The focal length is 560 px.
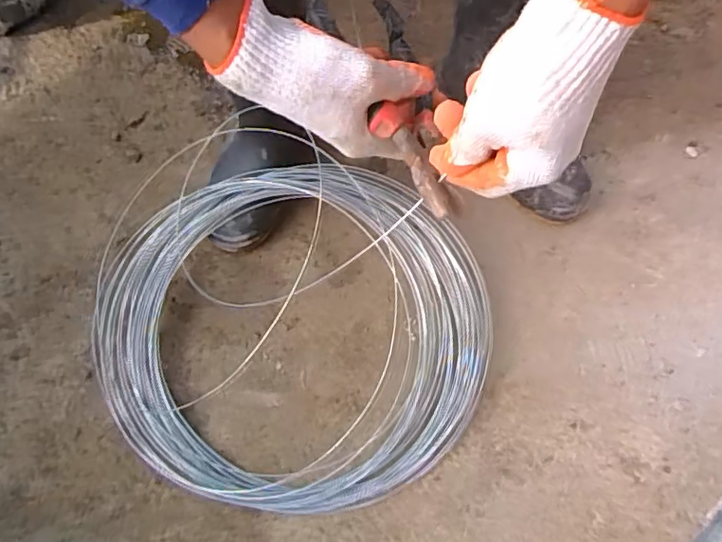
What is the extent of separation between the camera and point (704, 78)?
862mm

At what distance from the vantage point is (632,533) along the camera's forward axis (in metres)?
0.644

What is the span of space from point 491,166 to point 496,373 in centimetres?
40.1

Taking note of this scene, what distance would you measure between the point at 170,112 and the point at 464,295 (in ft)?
1.684

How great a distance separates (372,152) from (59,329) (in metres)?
0.526

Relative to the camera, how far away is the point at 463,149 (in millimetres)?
356

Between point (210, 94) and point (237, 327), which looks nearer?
point (237, 327)

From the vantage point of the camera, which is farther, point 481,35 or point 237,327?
point 237,327

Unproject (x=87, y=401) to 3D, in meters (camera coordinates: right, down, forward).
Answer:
(-0.337, 0.161, 0.688)

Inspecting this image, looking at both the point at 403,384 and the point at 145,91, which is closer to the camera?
the point at 403,384

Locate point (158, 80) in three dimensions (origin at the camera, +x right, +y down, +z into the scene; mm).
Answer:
(-310, -293, 855)

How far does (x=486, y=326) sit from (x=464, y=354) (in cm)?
4.6

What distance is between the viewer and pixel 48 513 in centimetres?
64.9

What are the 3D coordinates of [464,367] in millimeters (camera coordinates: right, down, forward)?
(127, 118, 685)

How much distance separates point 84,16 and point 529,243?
2.562 ft

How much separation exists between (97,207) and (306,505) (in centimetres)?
49.4

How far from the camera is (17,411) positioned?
0.690 m

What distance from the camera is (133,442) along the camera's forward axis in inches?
25.73

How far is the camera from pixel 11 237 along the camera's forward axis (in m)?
0.771

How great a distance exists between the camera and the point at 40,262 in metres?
0.757

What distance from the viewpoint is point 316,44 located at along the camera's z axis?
37.0 cm
